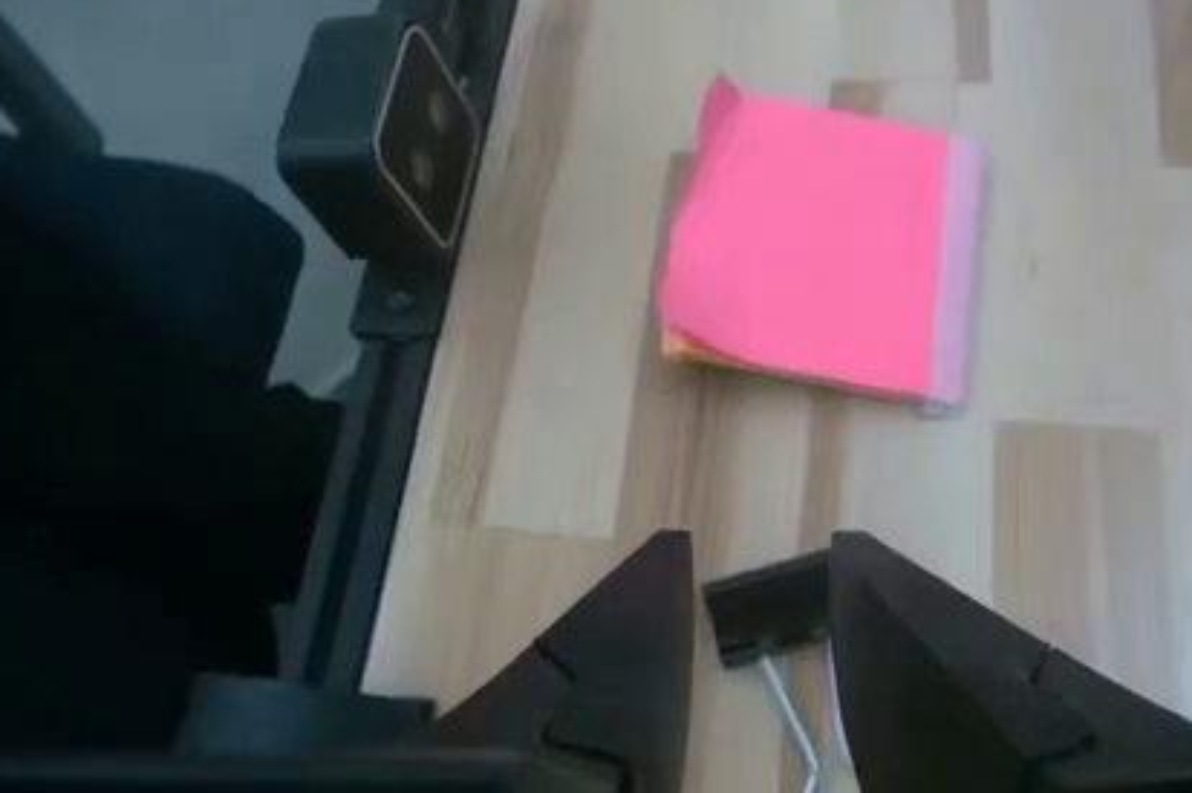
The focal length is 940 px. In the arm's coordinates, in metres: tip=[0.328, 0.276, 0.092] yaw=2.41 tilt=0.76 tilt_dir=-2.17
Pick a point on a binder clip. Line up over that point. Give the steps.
Binder clip: at (769, 604)
Spot straight below the gripper: (782, 669)
Error right in the picture ≈ -0.003 m
Error up in the picture ≈ 0.014 m
Picture right, in the arm's axes = (cos(yaw), sin(yaw)) = (cos(2.41), sin(2.41)) = (-0.744, 0.668)
Picture up, in the arm's axes = (-sin(yaw), cos(yaw)) = (-0.668, -0.744)
Move = error right * picture right + error up * picture up = -0.003 * (-0.744, 0.668) + 0.014 * (-0.668, -0.744) = (-0.007, -0.012) m
Goal = tip + move = (0.328, 0.276) + (-0.007, -0.012) = (0.321, 0.264) m
Distance to move = sqrt((-0.007)^2 + (-0.012)^2) = 0.014 m
Lined up before the move (within 0.02 m)? 0.014 < 0.02, so yes
